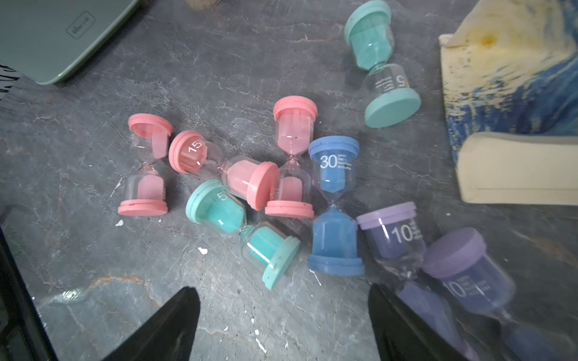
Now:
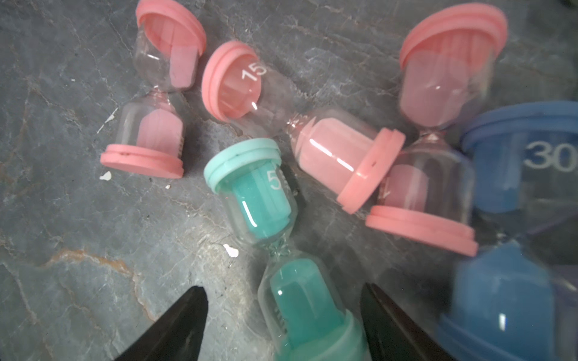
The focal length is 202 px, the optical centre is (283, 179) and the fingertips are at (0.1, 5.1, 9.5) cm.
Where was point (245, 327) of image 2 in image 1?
[216, 295]
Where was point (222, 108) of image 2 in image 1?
[183, 168]
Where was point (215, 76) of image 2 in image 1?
[175, 152]
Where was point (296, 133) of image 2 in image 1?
[224, 172]
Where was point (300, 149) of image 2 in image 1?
[226, 180]
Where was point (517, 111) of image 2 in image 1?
[315, 143]
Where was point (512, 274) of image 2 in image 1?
[329, 220]
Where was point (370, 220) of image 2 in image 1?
[265, 209]
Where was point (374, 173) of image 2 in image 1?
[258, 186]
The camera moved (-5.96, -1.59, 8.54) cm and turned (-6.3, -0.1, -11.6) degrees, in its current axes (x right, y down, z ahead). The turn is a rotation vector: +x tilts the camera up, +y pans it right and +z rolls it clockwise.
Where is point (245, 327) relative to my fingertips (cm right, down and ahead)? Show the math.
Same point in image 1: (216, 295)
Lens distortion: small
Corrected for the turn = (216, 295) rotated by (6.3, 0.1, 11.6) degrees = (201, 253)
Disparity in y = 253 − 327 = -74 px
Pixels from centre = 253 − 179 = 74 px
Depth = (focal length × move down − pixels from centre × move ahead) / disparity = (202 × (-1.59) − 74 × 8.54) / (-74) = (-321.18 − 631.96) / (-74) = -953.14 / (-74) = 12.9 cm
Right of the camera ≈ -2.5 cm
Down from the camera ≈ 8.8 cm
From the fingertips = (right, down, depth) − fingertips = (-2.5, 8.8, 12.9) − (0.1, 5.1, 9.5) = (-2.6, 3.7, 3.4) cm
Is that point where the fingertips would close? no
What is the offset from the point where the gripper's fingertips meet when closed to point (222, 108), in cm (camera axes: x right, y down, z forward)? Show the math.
Same point in image 1: (183, 168)
Lens distortion: small
Corrected for the turn = (183, 168) rotated by (6.3, 0.1, 11.6) degrees = (188, 125)
Disparity in x = 188 − 222 = -34 px
Pixels from centre = 188 − 283 = -95 px
Depth = (focal length × move right − pixels from centre × move ahead) / disparity = (202 × (-5.96) − (-95) × 8.54) / (-34) = (-1203.92 − (-811.3)) / (-34) = -392.62 / (-34) = 11.5 cm
Right of the camera ≈ -3.5 cm
Down from the camera ≈ -3.8 cm
From the fingertips = (right, down, depth) − fingertips = (-3.5, -3.8, 11.5) − (0.1, 5.1, 9.5) = (-3.6, -8.9, 2.0) cm
Is that point where the fingertips would close? no
